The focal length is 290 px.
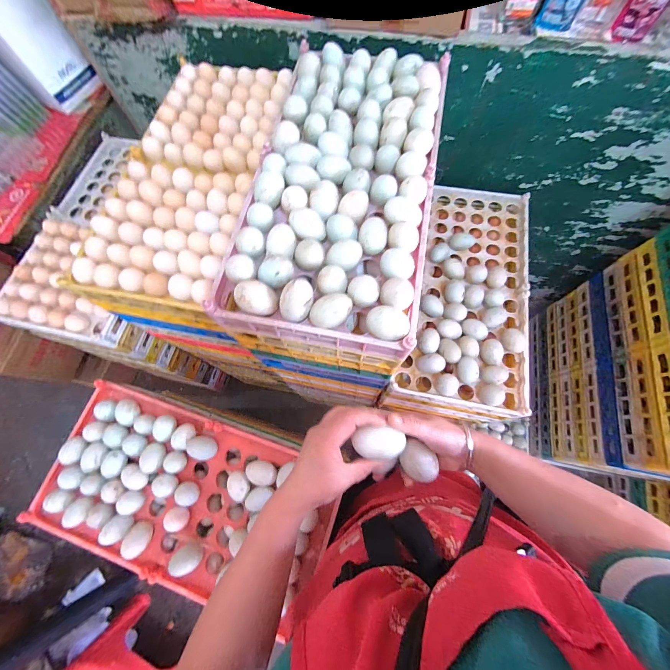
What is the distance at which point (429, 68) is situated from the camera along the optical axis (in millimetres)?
521

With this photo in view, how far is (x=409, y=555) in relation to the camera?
290 mm

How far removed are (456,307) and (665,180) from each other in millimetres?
564

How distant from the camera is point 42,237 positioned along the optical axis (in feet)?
2.41

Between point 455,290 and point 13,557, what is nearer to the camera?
point 455,290

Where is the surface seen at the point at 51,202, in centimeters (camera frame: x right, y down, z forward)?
(-74.3, -34.8, 76.8)

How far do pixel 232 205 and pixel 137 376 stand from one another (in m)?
1.16

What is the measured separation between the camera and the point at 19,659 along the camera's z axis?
70.9 centimetres

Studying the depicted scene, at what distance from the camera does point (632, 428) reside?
2.373 ft

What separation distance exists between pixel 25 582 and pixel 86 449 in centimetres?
96.5

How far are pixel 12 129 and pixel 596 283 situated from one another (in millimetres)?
1701

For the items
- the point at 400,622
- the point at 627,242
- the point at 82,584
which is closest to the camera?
the point at 400,622

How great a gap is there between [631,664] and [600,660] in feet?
0.04

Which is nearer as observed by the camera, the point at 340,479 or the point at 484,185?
the point at 340,479

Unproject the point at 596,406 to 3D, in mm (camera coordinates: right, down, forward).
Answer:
(751, 206, 841)

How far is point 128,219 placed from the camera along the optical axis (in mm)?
528

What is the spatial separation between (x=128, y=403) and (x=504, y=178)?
1.07 metres

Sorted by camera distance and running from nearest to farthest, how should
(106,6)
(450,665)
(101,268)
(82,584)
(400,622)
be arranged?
(450,665)
(400,622)
(101,268)
(106,6)
(82,584)

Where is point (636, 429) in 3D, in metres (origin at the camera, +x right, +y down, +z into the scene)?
(0.734, 0.229, 0.715)

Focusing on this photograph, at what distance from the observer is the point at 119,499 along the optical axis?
0.58 m

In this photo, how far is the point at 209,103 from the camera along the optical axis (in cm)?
62.0

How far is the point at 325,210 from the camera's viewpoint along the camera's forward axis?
45.5 cm

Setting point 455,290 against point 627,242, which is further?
point 627,242
